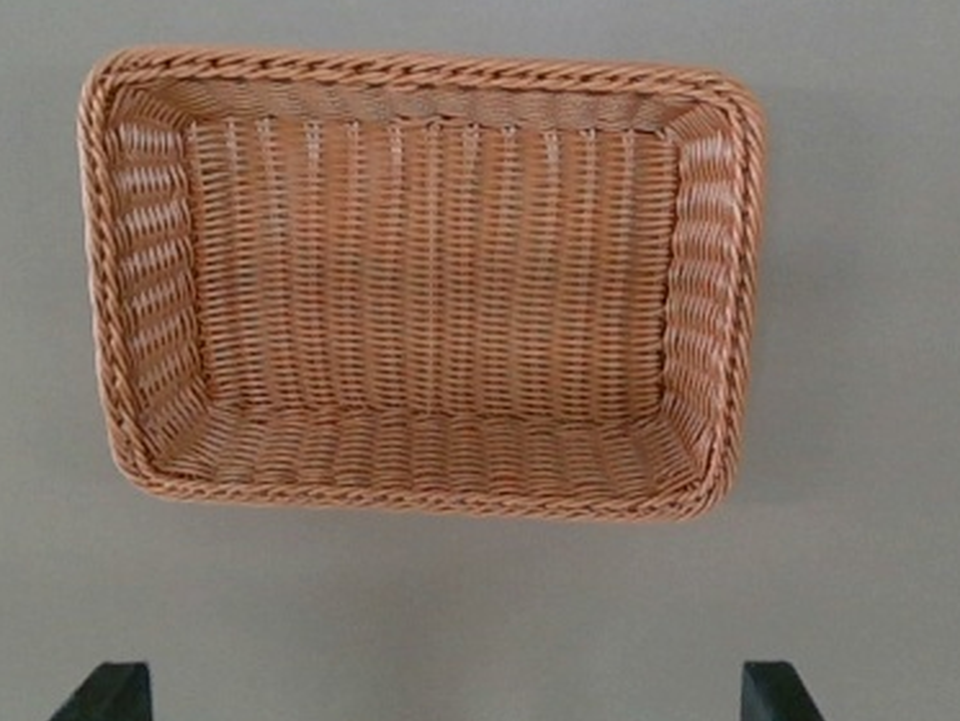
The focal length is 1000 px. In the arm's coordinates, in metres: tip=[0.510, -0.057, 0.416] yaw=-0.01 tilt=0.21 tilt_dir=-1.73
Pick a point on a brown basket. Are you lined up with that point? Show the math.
Brown basket: at (415, 73)
Going straight down, the gripper lands at: (514, 204)
Gap right in the image ≈ -0.045 m
Gap up in the image ≈ 0.076 m
Image right, in the arm's axes = (cos(yaw), sin(yaw)) = (cos(-0.01), sin(-0.01)) = (1.000, -0.010)
Image up, in the arm's axes = (-sin(yaw), cos(yaw)) = (0.010, 1.000)
Move = gap right × image right + gap up × image up = -0.045 × (1.000, -0.010) + 0.076 × (0.010, 1.000) = (-0.044, 0.076) m
New position = tip + move = (0.510, -0.057) + (-0.044, 0.076) = (0.466, 0.019) m
Length of the move = √((-0.044)² + 0.076²) = 0.088 m
Lined up (within 0.02 m)? 0.088 ≥ 0.02, so no
